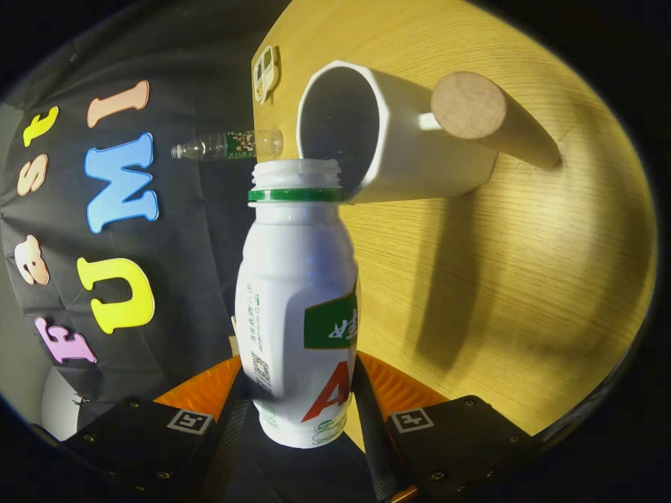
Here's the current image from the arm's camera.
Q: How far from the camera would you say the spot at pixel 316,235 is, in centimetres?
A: 8.5 centimetres.
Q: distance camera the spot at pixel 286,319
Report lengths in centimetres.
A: 8.2 centimetres.
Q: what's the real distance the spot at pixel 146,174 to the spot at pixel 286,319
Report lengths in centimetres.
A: 83.2 centimetres.
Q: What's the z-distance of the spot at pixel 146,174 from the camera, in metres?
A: 0.564 metres.
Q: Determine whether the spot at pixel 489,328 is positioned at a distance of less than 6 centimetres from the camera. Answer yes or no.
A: No.
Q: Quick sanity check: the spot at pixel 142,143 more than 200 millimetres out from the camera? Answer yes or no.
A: Yes.
